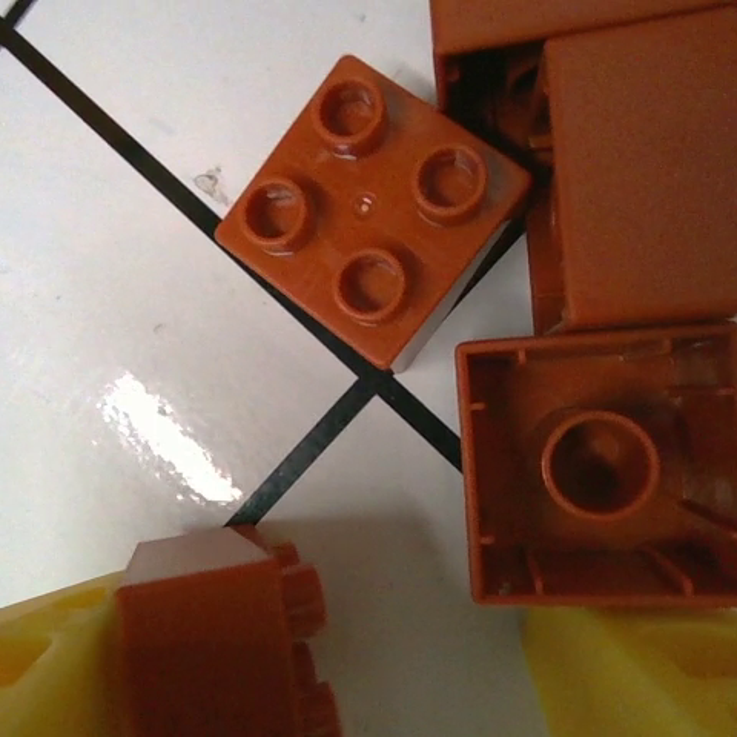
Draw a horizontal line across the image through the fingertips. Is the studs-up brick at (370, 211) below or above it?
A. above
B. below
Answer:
A
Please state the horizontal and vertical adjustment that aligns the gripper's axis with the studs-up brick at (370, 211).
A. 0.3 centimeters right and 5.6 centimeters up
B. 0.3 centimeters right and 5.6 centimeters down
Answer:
A
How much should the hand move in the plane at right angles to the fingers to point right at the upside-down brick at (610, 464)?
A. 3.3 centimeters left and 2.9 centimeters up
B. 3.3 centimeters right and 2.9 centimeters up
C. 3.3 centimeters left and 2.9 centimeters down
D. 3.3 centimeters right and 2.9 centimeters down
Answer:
B
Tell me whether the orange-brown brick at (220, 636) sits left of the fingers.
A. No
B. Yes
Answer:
B
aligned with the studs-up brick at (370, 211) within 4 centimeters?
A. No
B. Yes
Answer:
A
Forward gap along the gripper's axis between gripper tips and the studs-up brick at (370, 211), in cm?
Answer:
1.3 centimeters
